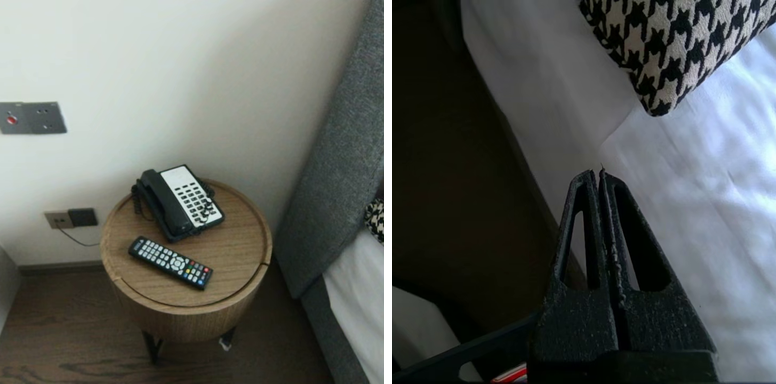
Q1. What is the Euclidean distance between the surface at (696,58) and the surface at (442,331), in cm? Roughly is fine.
A1. 55

Q2. Along the viewing direction, how far away is the surface at (696,58), in cm? Roughly is fine.
A2. 23

Q3. The surface at (698,220) from the surface at (597,116), distance, in cm? Roughly is fine.
A3. 13

Q4. Find the distance between the surface at (597,116) and the camera. Give it in cm. Roughly is fine.
A4. 31

Q5. Depth-wise, the surface at (602,93) or the surface at (442,331): which comes first?
A5. surface at (602,93)

